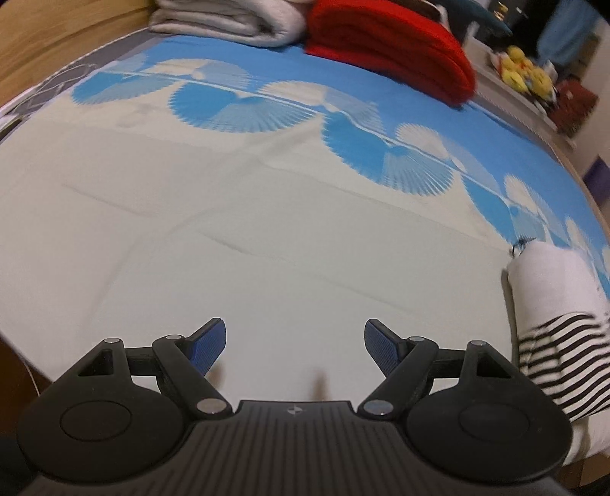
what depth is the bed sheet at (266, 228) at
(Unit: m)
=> 0.319
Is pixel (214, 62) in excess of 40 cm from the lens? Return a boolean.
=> true
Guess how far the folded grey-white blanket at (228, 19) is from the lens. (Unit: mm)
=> 636
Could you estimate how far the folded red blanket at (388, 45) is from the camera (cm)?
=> 64.5
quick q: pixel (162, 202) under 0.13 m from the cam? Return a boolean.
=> false
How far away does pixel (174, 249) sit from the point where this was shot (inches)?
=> 11.1
